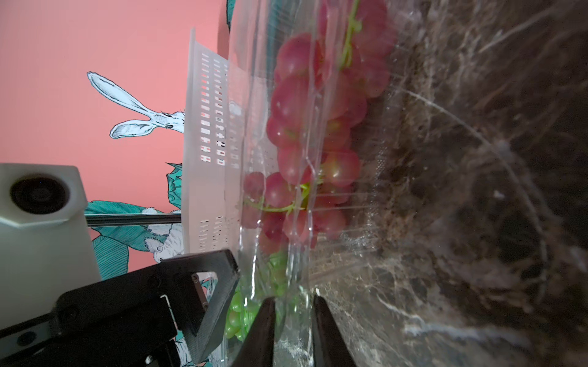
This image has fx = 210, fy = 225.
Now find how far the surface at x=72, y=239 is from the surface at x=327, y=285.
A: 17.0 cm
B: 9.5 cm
A: 17.0 cm
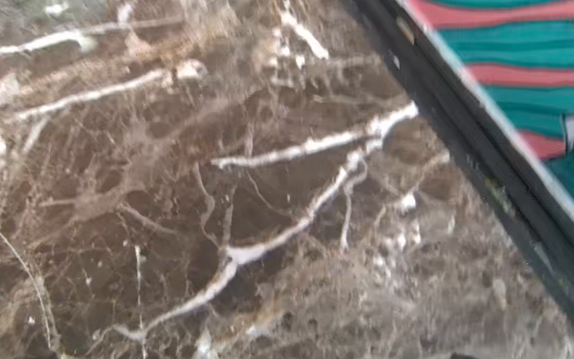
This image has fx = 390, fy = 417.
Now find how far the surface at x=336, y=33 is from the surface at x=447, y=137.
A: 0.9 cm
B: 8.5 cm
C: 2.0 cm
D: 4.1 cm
B: 8.5 cm
